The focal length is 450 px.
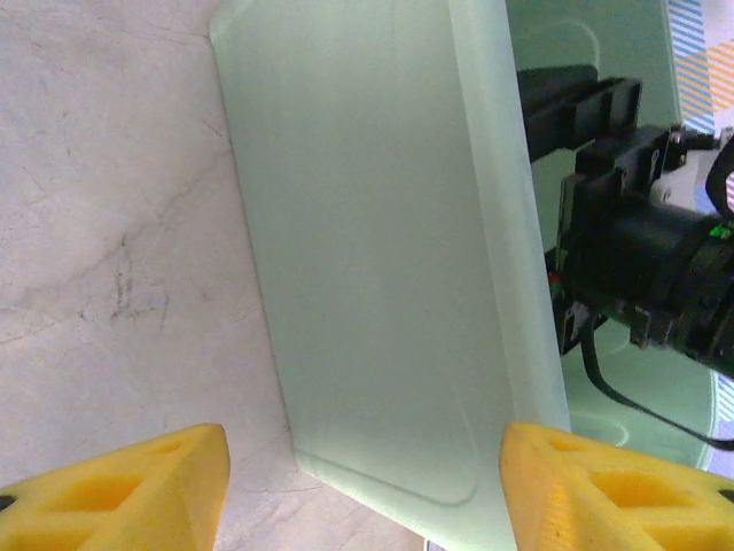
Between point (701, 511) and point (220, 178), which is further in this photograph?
point (220, 178)

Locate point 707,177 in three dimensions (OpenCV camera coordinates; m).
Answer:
(0.162, -0.047, 0.208)

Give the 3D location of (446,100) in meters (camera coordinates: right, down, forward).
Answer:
(0.029, -0.060, 0.153)

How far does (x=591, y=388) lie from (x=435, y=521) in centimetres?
18.7

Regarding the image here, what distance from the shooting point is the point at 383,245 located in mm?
191

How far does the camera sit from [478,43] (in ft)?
0.445

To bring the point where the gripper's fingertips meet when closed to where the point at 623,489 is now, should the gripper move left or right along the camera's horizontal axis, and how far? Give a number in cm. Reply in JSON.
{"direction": "right", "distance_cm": 4.1}

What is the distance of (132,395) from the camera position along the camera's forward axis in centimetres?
22.9

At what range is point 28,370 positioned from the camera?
0.200m

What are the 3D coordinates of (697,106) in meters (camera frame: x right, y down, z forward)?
(0.477, -0.241, 0.630)

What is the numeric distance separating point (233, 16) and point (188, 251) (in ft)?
0.430

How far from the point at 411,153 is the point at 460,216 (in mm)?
32

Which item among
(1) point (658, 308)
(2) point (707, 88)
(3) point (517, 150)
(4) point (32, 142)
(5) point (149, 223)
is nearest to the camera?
(3) point (517, 150)

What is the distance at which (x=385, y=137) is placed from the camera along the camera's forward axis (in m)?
0.179

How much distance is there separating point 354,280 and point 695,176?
0.565 feet

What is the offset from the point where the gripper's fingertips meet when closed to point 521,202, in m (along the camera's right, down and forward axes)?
(0.051, -0.059, 0.051)

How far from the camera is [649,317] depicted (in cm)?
18.2

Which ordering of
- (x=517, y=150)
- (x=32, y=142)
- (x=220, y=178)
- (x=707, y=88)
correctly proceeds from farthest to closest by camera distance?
(x=707, y=88)
(x=220, y=178)
(x=32, y=142)
(x=517, y=150)

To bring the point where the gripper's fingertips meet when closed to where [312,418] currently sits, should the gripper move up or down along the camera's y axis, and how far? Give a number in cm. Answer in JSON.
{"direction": "down", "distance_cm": 4.9}

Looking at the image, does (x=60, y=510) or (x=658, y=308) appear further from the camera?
(x=658, y=308)

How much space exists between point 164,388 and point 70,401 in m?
0.044

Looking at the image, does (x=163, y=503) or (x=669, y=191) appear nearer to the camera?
(x=163, y=503)

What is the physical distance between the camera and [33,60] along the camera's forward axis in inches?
8.29

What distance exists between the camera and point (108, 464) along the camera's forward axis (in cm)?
7.2

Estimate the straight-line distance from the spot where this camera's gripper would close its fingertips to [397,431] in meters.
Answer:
0.122

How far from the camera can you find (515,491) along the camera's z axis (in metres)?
0.086

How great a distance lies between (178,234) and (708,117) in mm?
725
